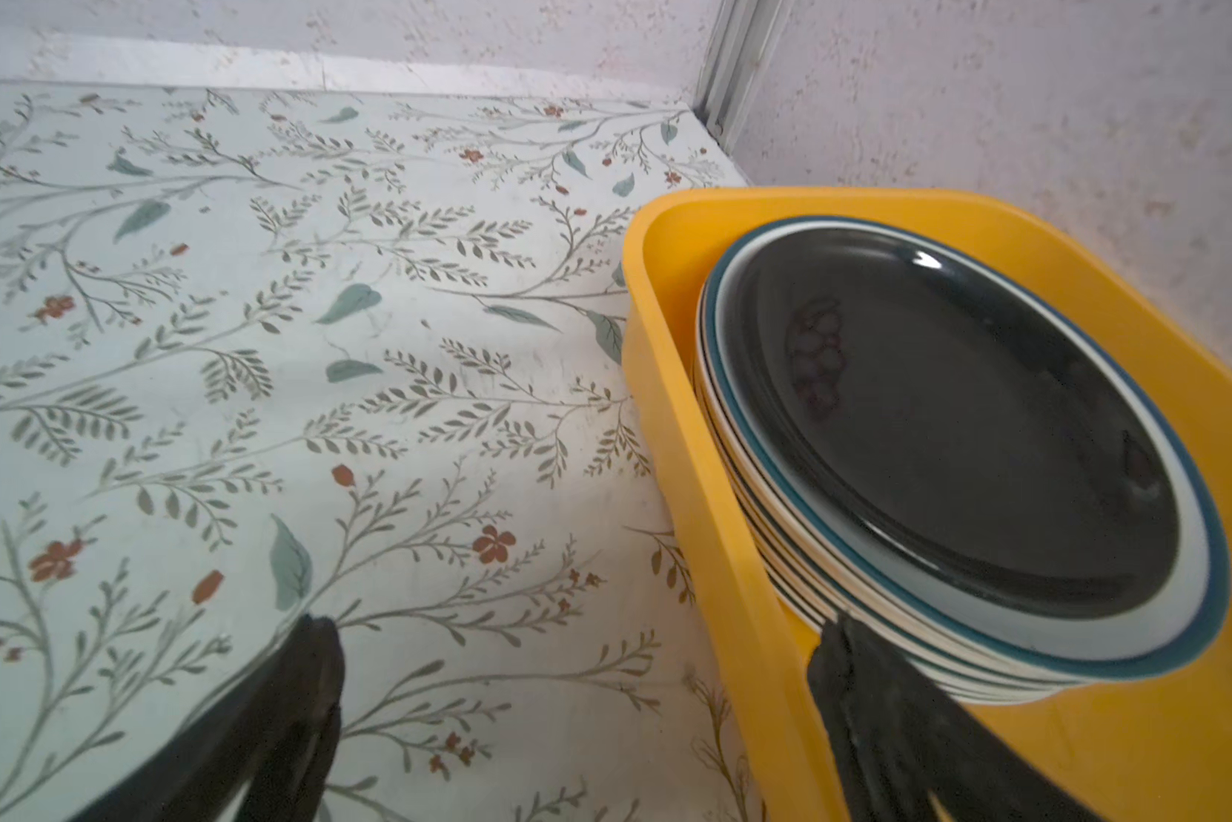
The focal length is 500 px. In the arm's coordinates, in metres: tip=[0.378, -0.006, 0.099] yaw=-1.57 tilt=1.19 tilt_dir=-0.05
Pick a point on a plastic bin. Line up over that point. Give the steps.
Plastic bin: at (1180, 745)
Going straight down, the gripper lands at: (549, 722)
Gap right in the picture: about 0.229 m
Gap up in the picture: about -0.004 m
Picture right, in the arm's axes = (cos(yaw), sin(yaw)) = (cos(-1.57), sin(-1.57)) = (0.001, -1.000)
Picture up, in the arm's axes = (-sin(yaw), cos(yaw)) = (1.000, 0.001)
Move = gap right * picture right + gap up * picture up = 0.229 * (0.001, -1.000) + (-0.004) * (1.000, 0.001) = (-0.004, -0.229) m
New position = tip + move = (0.378, -0.006) + (-0.004, -0.229) = (0.374, -0.235) m
Length of the move = sqrt((-0.004)^2 + (-0.229)^2) = 0.229 m
Already lined up (within 0.02 m)? 0.229 >= 0.02, so no
